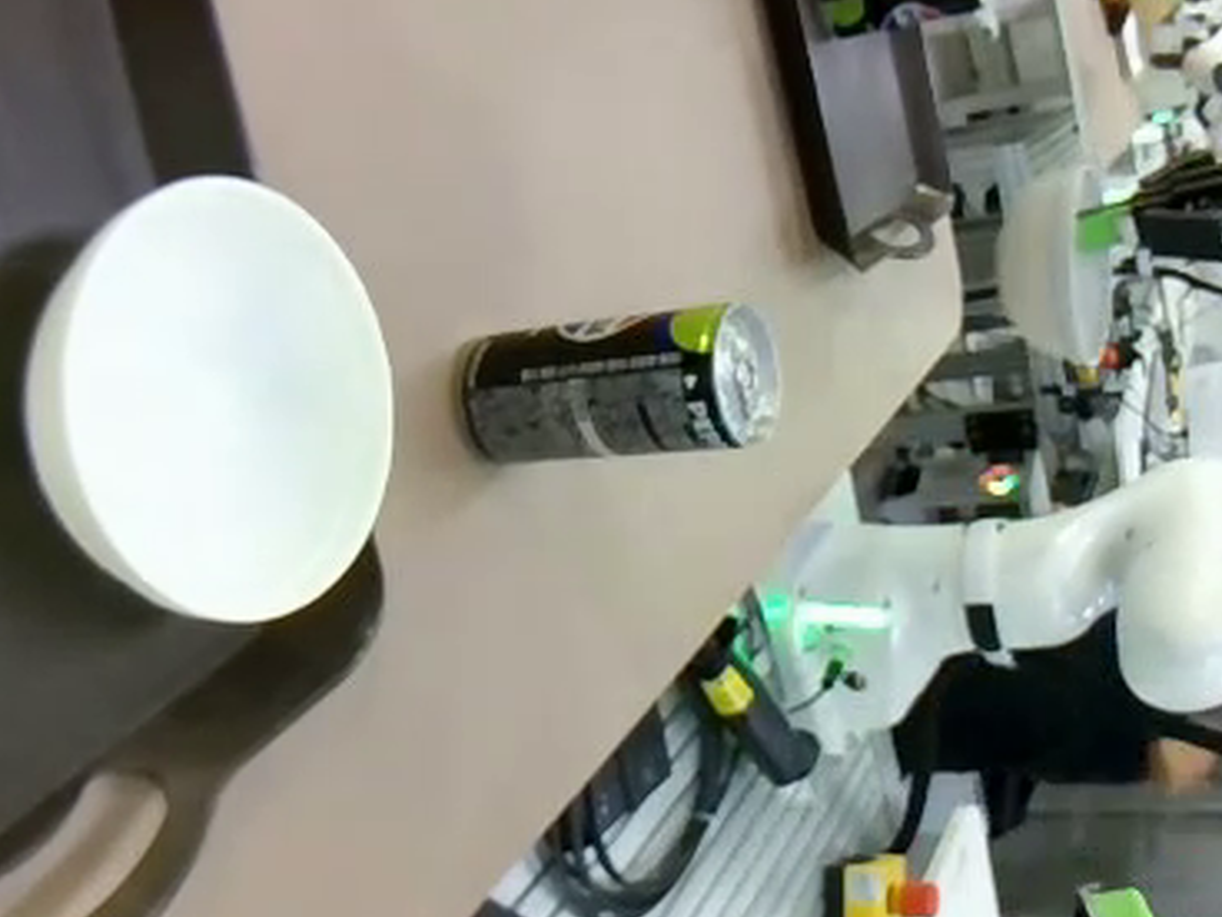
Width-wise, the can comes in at 4.9 cm.
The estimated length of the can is 12.3 cm.
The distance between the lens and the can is 41.3 cm.
